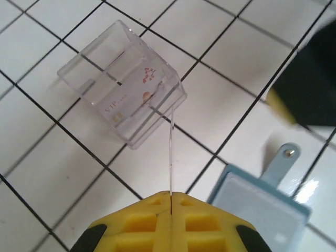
Input: If you measured straight from the thin credit card at [171, 152] to the spot at pixel [91, 69] with a ruler, what would you get? (Unit: cm)
Output: 17.6 cm
Input: Please report the distance between the lens and the thin credit card at [171, 152]. (Unit: cm)
Output: 26.6 cm
Input: What depth does the camera see the spot at pixel [133, 215] at? (Unit: cm)
Output: 7.0 cm
Input: From this vantage point, how far off is the spot at pixel [259, 114]? (Unit: cm)
Output: 27.5 cm
Input: What's the straight distance from the spot at pixel [63, 90] over to the spot at pixel [188, 168]? (Unit: cm)
Output: 21.5 cm
Input: What's the camera's distance to the spot at pixel [29, 166]? (Unit: cm)
Output: 27.6 cm
